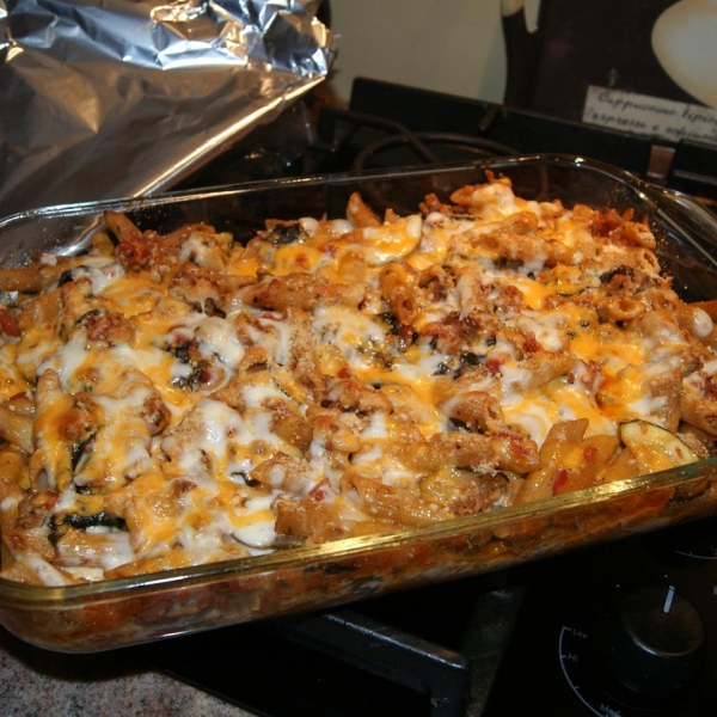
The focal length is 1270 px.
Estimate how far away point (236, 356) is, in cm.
65.4
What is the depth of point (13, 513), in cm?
58.7
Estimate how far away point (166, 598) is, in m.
0.534
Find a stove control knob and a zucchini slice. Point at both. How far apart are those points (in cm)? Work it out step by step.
Stove control knob: pixel (653, 642), depth ≈ 56.2 cm
Zucchini slice: pixel (655, 446), depth ≈ 62.6 cm
Difference in the image plane ≈ 8.4 cm
Depth difference = 62.6 − 56.2 = 6.4 cm
Straight-line distance = √(difference in the image plane² + depth difference²) = √(8.4² + 6.4²) = 10.6 cm
